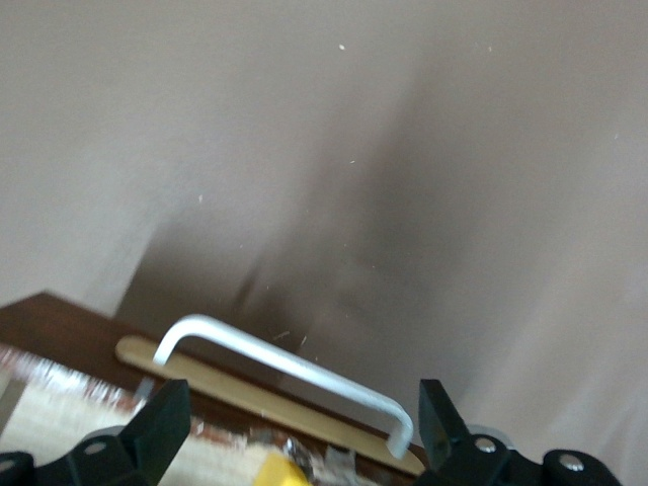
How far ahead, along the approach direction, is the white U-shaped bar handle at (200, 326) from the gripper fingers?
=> Roughly 5.7 centimeters
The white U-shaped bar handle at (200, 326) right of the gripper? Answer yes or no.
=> No
